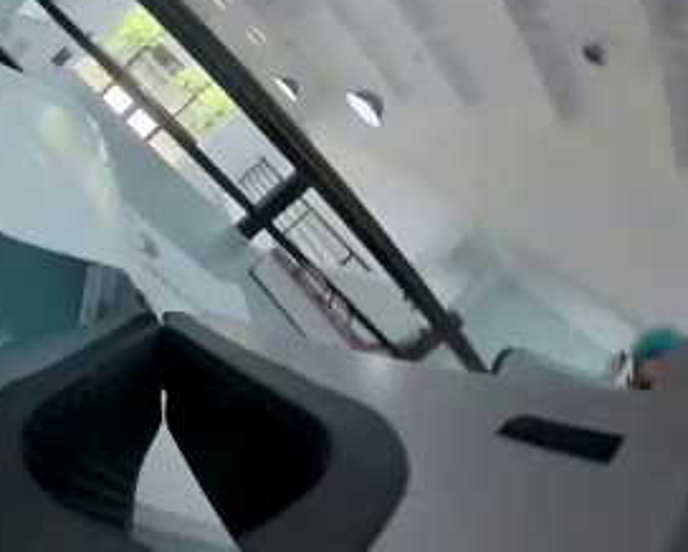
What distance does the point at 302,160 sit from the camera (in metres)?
1.004

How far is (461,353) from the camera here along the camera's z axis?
1887mm

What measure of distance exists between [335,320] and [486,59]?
4890 mm

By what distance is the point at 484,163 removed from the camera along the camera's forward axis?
5134 millimetres

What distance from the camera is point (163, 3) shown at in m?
0.630

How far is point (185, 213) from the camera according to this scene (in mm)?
528

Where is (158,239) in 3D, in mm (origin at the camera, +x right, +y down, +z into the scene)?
(-174, -28, 344)

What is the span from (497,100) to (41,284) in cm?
582.0

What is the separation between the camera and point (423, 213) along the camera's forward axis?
211.26 inches

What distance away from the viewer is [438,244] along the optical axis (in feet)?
16.816

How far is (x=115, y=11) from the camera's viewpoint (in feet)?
14.560

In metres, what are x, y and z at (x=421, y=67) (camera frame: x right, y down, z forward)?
(1.304, -2.845, 5.310)

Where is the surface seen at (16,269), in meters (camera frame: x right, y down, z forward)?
(-0.158, 0.009, 0.148)

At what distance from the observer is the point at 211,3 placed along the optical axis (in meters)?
5.114
